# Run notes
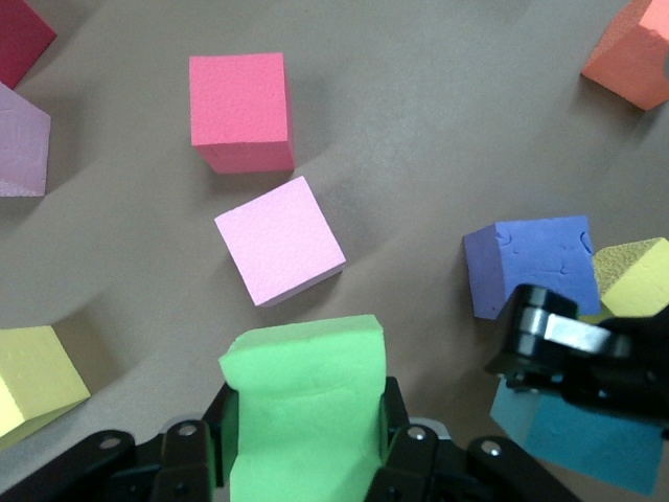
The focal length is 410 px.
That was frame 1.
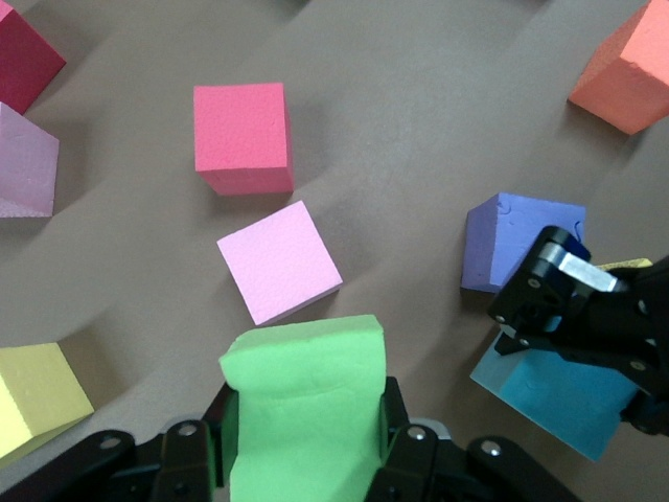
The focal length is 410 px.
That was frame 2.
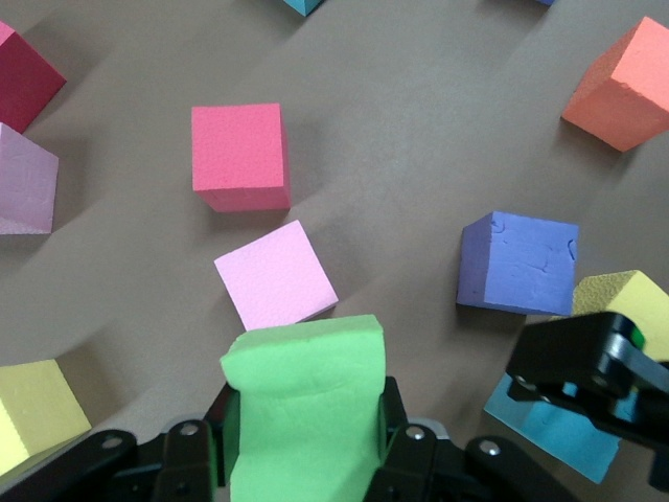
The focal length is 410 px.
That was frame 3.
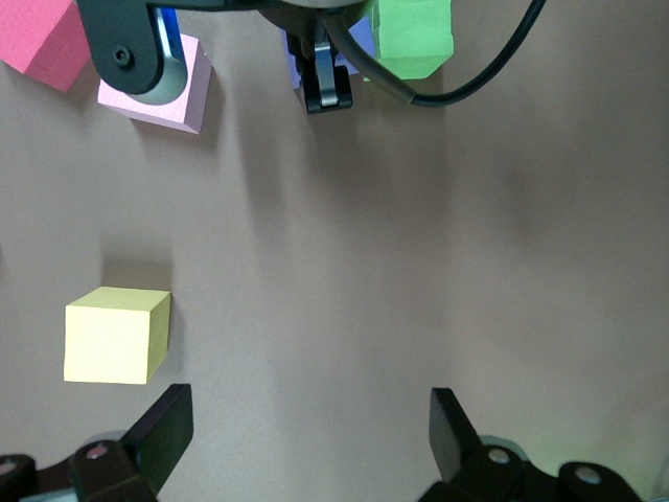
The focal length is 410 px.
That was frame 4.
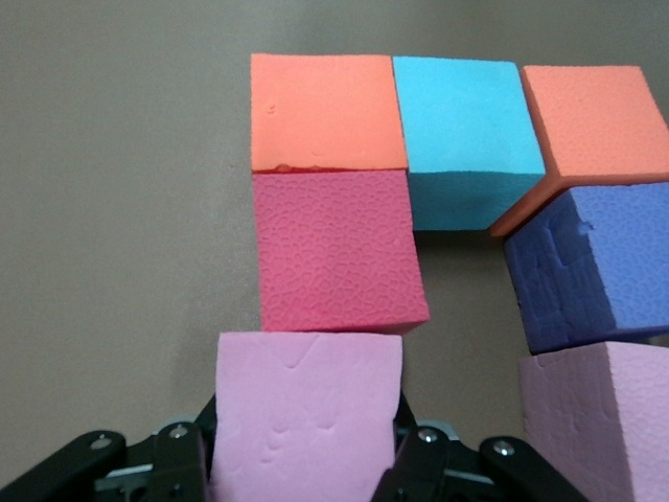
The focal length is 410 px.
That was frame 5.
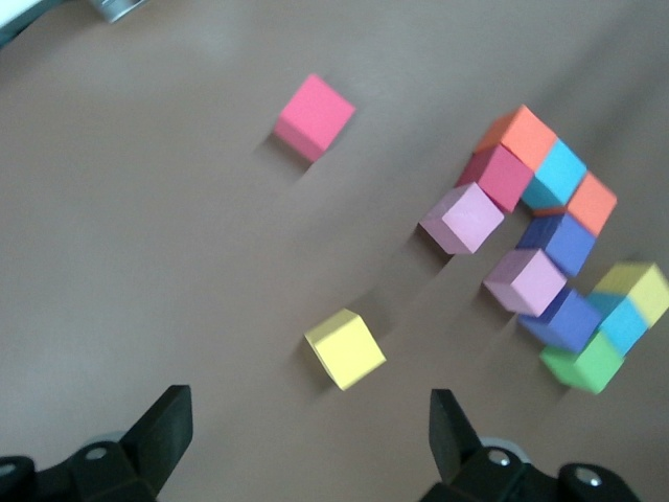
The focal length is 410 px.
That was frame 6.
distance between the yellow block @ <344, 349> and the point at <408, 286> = 137 mm
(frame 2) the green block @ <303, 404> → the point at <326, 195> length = 212 mm
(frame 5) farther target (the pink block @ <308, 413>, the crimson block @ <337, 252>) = the crimson block
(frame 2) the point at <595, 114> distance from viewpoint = 339 mm
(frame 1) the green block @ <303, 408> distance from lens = 138 mm
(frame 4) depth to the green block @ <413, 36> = 309 mm
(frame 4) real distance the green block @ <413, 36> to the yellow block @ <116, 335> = 322 mm
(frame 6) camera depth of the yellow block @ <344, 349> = 443 mm
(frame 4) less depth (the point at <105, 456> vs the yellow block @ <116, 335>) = the point at <105, 456>
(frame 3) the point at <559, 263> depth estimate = 267 mm
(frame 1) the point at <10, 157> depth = 271 mm
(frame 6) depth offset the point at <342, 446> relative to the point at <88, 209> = 69 mm
